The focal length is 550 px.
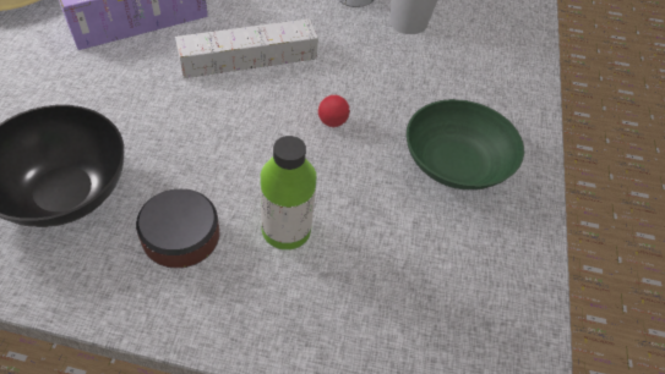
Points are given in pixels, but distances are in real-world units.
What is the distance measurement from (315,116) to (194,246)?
0.258 meters

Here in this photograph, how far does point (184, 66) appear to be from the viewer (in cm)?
72.6

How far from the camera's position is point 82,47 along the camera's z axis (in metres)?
0.757

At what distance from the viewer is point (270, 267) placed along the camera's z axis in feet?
1.882

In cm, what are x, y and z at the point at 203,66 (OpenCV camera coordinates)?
(-17.2, -16.0, 73.6)

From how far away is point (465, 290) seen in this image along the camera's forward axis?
57.9 cm

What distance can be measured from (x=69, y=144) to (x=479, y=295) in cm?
49.3

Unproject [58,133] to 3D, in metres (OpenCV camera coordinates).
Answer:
(-0.322, -0.063, 0.628)

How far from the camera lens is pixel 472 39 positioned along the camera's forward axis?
0.842m

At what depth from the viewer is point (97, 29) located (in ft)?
2.464

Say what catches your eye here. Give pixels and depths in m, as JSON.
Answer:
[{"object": "ball", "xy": [333, 110], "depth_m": 0.678}]

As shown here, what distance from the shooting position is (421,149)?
686 mm

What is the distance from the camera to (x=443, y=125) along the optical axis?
2.321 ft
